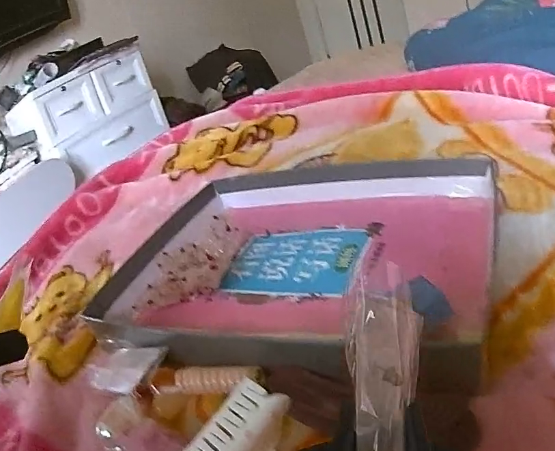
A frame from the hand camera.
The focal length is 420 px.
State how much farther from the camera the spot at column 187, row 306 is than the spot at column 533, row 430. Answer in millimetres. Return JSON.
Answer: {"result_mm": 188}
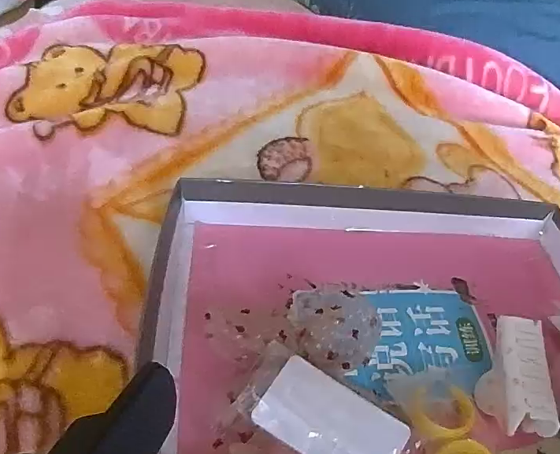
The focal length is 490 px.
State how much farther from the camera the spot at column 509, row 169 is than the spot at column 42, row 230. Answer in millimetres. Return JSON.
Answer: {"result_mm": 129}
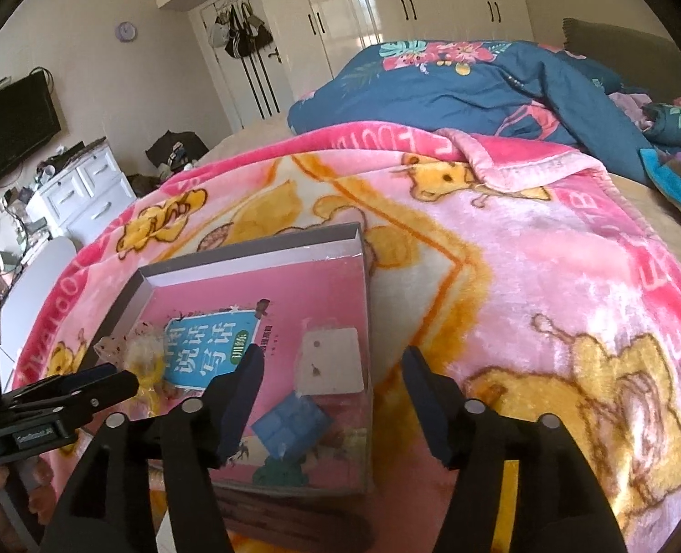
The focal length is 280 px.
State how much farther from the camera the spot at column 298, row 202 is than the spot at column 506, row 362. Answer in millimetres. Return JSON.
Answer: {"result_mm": 236}
